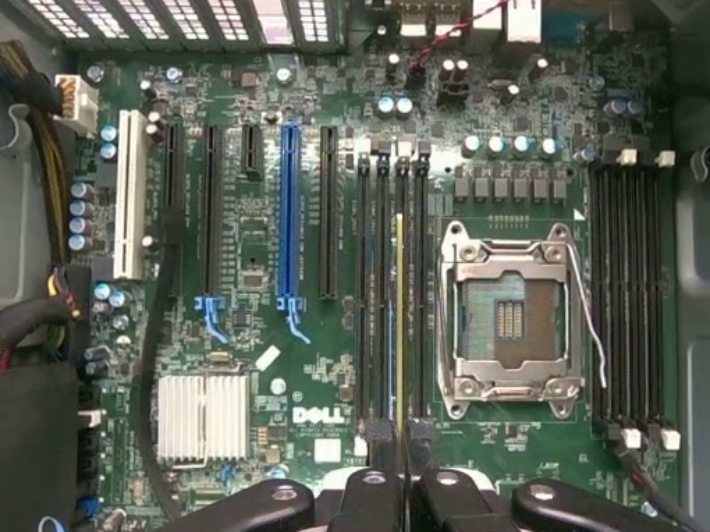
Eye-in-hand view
empty processor socket (x, y): 506,323
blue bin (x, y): can't see any blue bin
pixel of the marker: no marker visible
camera depth of the spot at pixel 261,387: 28.5 cm
